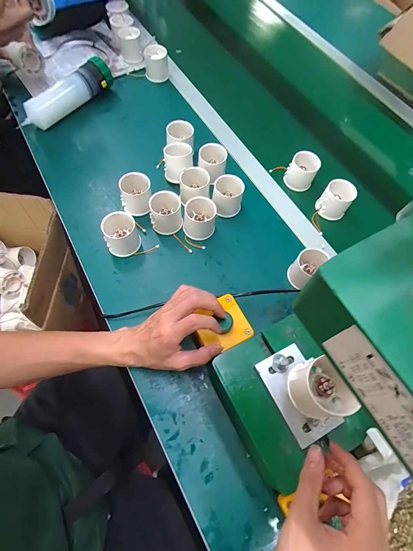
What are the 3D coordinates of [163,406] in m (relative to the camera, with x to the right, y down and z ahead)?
(-0.058, 0.175, 0.393)

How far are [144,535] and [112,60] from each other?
897 mm

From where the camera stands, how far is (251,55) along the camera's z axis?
933 millimetres

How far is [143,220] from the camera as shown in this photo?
509 mm

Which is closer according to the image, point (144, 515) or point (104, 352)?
point (104, 352)

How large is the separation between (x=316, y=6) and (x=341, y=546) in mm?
1388

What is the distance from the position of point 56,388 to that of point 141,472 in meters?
0.212

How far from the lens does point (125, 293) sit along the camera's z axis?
0.457 m

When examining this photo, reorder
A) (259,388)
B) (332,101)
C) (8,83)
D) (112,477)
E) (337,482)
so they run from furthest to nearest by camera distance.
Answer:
(332,101) → (8,83) → (112,477) → (259,388) → (337,482)

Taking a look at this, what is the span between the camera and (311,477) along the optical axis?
0.262m

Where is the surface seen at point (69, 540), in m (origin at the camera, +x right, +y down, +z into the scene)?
(-0.185, 0.358, 0.397)

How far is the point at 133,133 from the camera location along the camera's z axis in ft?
2.551

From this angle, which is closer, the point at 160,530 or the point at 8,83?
the point at 160,530

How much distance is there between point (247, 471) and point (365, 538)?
0.564 ft

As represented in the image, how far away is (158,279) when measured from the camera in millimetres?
465

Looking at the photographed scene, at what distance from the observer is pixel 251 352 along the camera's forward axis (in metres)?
0.371

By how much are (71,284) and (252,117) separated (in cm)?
92.9

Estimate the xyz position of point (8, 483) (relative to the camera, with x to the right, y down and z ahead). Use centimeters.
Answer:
(-21.7, 22.8, 32.2)

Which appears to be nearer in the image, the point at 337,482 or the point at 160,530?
the point at 337,482

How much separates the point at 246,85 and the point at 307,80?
286mm

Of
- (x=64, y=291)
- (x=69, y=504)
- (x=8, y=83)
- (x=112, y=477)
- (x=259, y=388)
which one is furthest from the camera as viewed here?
(x=8, y=83)

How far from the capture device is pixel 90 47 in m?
0.633

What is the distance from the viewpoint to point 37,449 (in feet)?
1.475
